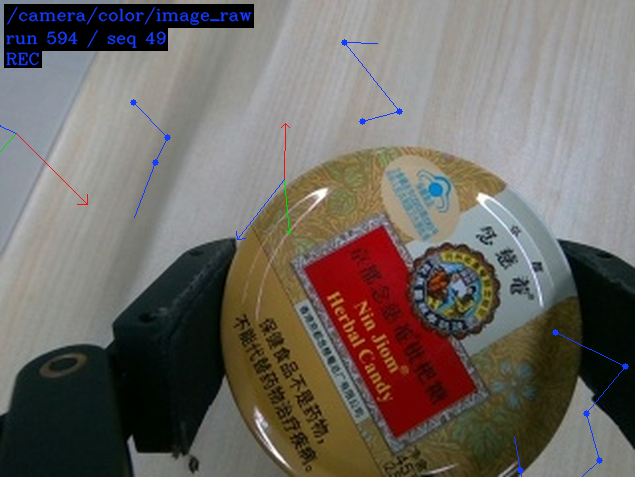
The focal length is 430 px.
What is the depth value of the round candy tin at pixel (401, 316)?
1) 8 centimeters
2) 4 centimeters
1
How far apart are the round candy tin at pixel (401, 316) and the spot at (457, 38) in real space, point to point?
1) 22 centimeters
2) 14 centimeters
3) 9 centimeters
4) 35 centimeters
2
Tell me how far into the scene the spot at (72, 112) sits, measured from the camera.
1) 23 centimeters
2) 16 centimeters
2
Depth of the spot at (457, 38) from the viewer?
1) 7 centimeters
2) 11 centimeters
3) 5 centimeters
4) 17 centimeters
4
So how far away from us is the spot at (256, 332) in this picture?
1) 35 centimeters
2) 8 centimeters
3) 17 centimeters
2
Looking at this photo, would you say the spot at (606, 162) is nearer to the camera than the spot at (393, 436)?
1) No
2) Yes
1
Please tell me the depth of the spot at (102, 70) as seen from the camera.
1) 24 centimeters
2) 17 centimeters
2
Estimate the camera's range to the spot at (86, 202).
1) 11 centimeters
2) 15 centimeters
2
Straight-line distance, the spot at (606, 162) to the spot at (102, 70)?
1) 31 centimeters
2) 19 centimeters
2
